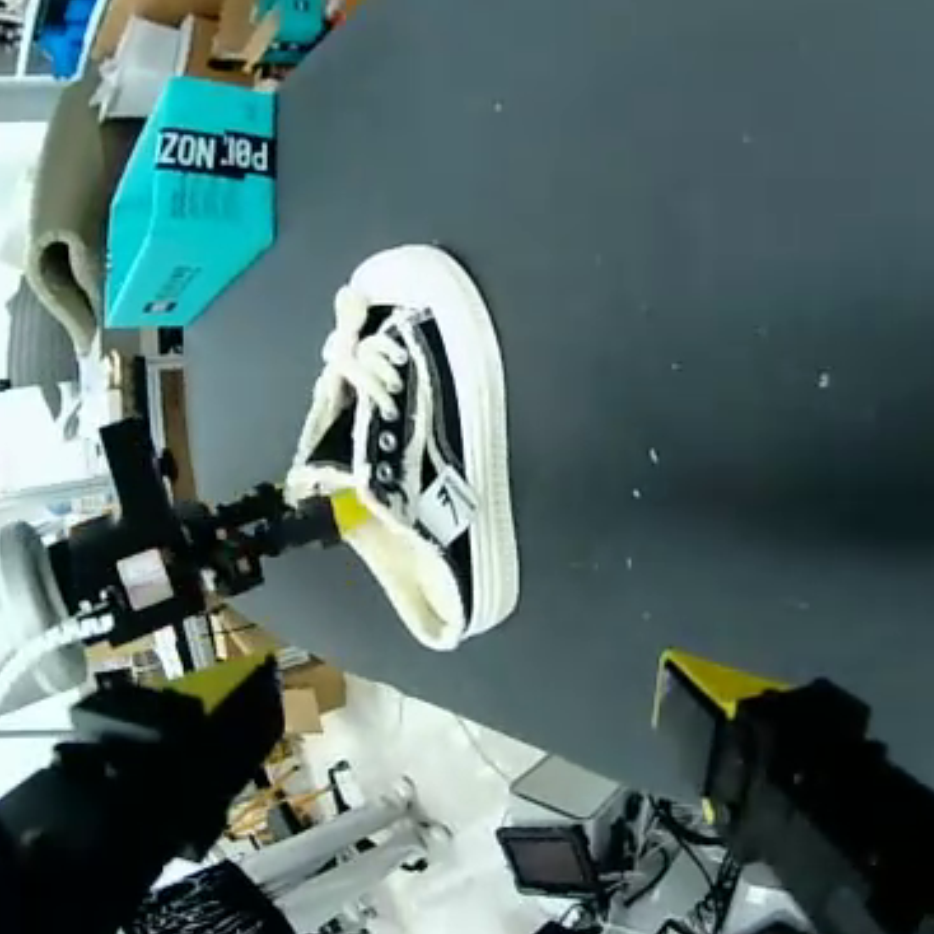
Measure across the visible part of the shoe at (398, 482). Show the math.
Real size ≈ 25.0 cm
Edge pixels: (380, 253), (410, 628)
Size in the image = √((410 - 380)² + (628 - 253)²) = 376 px
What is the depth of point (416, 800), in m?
1.874
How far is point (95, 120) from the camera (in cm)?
143.2
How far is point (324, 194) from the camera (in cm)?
45.9
